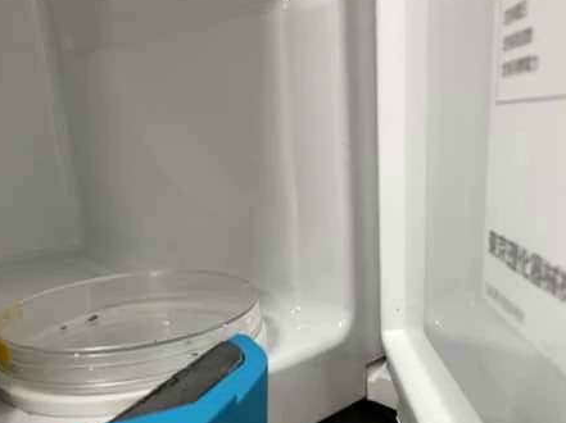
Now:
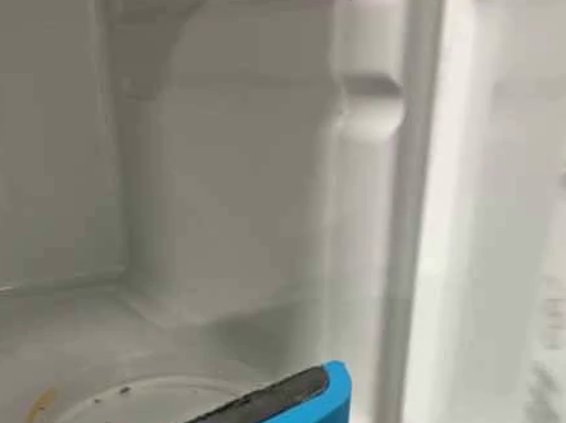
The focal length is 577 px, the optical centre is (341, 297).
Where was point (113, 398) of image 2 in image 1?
moved
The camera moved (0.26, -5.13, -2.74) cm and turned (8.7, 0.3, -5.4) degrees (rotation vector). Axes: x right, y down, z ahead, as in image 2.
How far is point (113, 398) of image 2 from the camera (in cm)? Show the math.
Match in image 1: it moved, so can't triangulate
Estimated depth: about 24.9 cm
